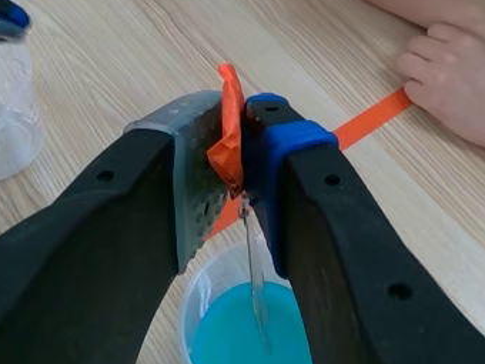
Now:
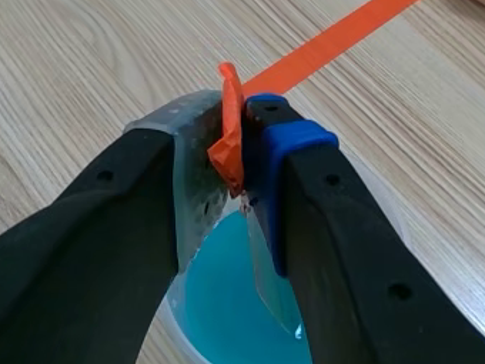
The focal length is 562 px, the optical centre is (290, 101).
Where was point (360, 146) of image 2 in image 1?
hidden
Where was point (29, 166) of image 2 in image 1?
hidden
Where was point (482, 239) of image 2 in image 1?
hidden
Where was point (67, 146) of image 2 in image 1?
hidden
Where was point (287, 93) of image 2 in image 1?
hidden
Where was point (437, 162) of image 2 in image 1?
hidden
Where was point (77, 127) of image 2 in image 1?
hidden
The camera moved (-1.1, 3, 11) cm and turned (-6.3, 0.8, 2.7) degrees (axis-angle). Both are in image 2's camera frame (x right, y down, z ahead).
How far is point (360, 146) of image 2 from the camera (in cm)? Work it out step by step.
Match in image 1: hidden, so can't triangulate
Depth by eye: about 32.1 cm
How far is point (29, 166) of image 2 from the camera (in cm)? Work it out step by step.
Match in image 1: hidden, so can't triangulate
Depth by eye: about 29.9 cm
